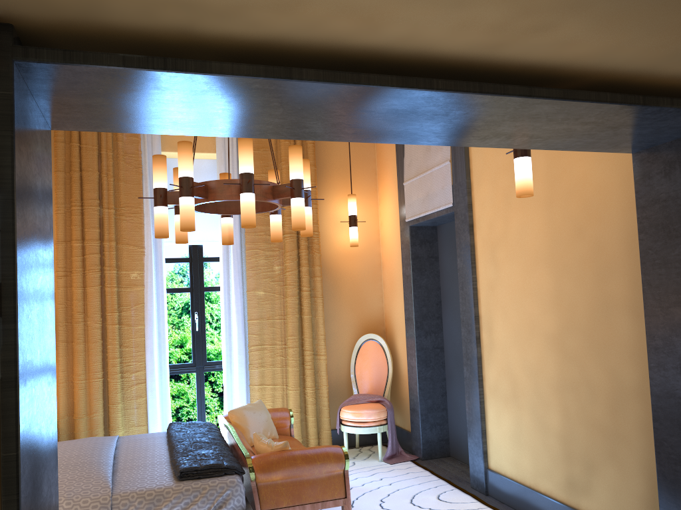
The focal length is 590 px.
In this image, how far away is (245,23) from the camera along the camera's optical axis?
1479 mm

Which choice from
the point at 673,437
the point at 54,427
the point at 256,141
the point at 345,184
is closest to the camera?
the point at 54,427

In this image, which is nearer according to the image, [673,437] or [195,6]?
[195,6]

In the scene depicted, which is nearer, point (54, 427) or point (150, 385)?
point (54, 427)

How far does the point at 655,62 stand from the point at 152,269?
451 cm

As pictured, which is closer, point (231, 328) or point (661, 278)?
point (661, 278)

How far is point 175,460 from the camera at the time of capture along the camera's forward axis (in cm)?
350

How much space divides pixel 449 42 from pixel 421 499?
11.7ft

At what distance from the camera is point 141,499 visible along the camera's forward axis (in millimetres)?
3122

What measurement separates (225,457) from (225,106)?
2416mm

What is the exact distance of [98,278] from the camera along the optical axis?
5200mm

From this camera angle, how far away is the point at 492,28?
157 cm

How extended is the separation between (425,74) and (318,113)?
0.36 metres

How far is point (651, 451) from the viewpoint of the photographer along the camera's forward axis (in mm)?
2949

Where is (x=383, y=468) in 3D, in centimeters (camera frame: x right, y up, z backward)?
(38, -176, -516)

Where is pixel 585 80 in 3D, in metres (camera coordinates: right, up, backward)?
(0.83, 0.63, -2.00)

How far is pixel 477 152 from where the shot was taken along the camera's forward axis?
14.5ft

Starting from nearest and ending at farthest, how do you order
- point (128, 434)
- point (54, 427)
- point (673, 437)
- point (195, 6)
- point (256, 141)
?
point (195, 6)
point (54, 427)
point (673, 437)
point (128, 434)
point (256, 141)

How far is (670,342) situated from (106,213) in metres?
4.52

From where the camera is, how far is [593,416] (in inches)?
131

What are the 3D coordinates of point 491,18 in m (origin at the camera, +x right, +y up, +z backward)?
(0.39, 0.64, -1.51)

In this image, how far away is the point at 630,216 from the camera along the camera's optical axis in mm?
3033

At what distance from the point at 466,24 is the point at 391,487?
3898 mm
